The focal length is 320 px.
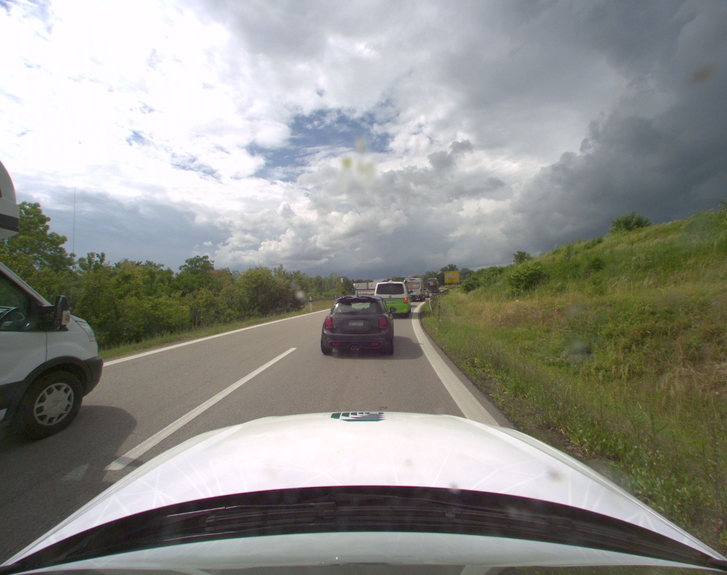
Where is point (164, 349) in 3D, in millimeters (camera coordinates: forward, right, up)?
(8686, -5509, -1680)

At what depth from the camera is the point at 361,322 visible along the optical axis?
7.40 metres

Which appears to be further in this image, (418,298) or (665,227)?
(418,298)

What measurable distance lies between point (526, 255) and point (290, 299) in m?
62.9

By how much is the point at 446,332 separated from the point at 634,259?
1245 cm

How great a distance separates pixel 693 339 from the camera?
6.34m

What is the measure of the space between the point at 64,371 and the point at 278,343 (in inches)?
239

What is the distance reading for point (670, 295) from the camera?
8734mm

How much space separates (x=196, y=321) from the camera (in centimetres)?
2040

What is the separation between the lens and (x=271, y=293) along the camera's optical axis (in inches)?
1163

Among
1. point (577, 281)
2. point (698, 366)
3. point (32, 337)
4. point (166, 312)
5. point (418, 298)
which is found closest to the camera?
point (32, 337)

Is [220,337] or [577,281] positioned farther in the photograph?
[577,281]

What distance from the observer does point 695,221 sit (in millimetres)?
21959

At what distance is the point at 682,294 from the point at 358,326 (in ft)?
25.4

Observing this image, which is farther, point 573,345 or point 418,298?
point 418,298

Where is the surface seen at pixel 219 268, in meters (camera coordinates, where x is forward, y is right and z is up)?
(65.38, -29.82, 3.78)

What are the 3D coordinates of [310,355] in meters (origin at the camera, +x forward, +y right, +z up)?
(7.60, -1.29, -1.59)

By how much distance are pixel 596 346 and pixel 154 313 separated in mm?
18466

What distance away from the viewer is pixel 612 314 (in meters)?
8.79

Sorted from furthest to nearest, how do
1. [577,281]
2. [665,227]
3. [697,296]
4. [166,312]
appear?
[665,227] → [577,281] → [166,312] → [697,296]

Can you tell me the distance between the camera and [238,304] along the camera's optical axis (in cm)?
2815

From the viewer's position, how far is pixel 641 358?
6.77 metres

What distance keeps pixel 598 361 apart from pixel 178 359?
923 cm
